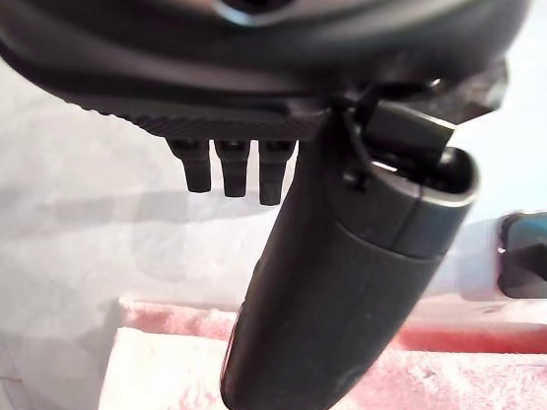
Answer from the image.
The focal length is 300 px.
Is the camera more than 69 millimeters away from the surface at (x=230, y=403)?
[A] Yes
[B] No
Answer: A
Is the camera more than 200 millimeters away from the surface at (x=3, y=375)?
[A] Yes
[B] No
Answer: A
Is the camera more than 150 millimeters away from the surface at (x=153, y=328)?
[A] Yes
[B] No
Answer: A
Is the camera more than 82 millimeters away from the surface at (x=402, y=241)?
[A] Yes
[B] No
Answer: B
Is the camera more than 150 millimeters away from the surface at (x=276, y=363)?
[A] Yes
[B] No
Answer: B
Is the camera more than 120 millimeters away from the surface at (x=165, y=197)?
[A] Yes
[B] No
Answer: A
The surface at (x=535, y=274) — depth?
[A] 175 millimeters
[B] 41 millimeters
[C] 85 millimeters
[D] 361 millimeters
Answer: A
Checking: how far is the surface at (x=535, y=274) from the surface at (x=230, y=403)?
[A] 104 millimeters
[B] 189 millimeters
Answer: B
